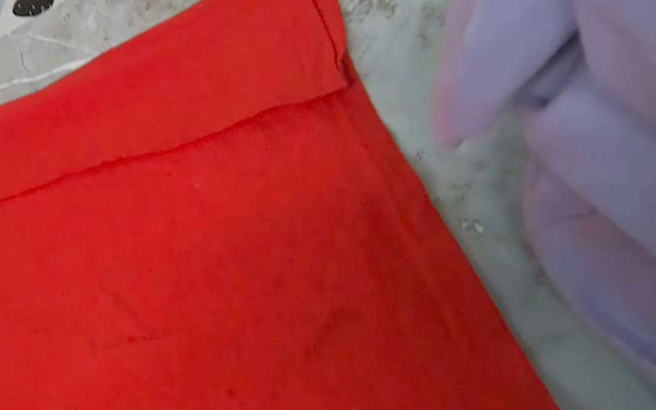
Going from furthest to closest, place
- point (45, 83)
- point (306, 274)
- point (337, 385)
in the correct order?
point (45, 83) → point (306, 274) → point (337, 385)

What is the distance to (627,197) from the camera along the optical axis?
0.655 ft

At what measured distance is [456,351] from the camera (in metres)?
0.262

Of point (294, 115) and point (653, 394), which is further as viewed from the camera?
point (294, 115)

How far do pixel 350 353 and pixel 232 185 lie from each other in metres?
0.116

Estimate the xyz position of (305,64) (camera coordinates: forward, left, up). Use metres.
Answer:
(0.357, 0.016, 0.082)

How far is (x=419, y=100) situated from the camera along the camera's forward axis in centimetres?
32.8

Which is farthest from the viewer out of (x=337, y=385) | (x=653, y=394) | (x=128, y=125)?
(x=128, y=125)

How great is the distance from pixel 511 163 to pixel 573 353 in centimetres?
8.4

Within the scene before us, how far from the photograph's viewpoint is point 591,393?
0.248 metres

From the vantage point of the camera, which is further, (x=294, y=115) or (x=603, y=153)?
(x=294, y=115)

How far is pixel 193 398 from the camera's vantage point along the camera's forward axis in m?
0.274

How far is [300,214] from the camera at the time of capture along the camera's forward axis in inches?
12.23

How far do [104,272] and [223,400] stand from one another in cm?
11.2

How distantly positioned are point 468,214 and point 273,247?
0.092 meters

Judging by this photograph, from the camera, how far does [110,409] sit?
0.280 meters

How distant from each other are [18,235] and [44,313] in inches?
2.90

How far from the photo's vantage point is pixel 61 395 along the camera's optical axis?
0.290 meters

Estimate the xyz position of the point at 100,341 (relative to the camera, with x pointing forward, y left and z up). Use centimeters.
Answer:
(30.0, 13.0, -7.6)

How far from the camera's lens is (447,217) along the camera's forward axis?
0.966 ft

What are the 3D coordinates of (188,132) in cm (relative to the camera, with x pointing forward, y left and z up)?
(35.8, 9.2, 4.5)

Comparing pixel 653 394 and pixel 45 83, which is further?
pixel 45 83

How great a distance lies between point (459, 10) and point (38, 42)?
1.365ft
